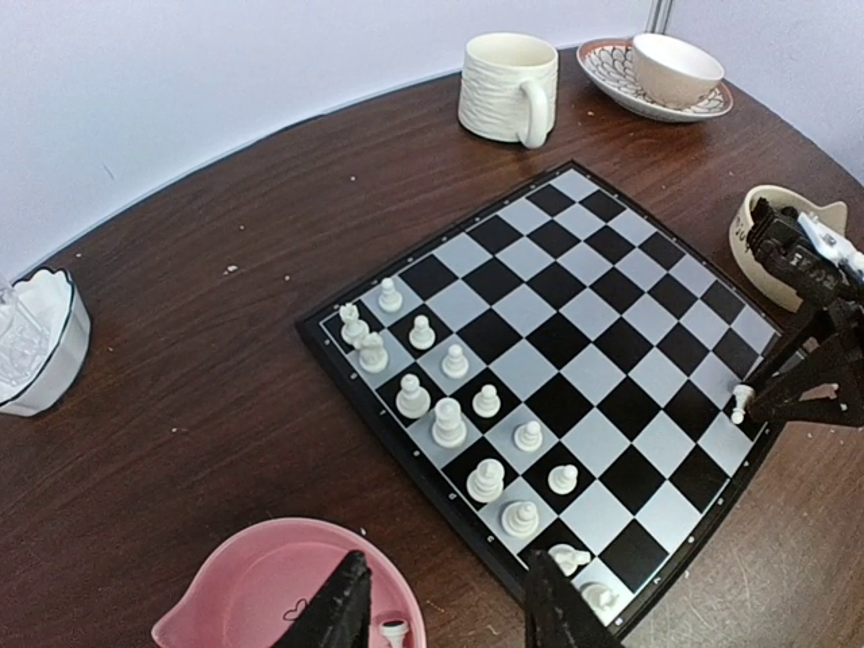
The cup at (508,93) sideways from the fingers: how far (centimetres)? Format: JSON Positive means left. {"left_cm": -5.4}
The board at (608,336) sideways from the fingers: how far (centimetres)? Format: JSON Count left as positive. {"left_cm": -10.5}
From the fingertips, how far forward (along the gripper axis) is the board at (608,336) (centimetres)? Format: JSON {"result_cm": 20.0}
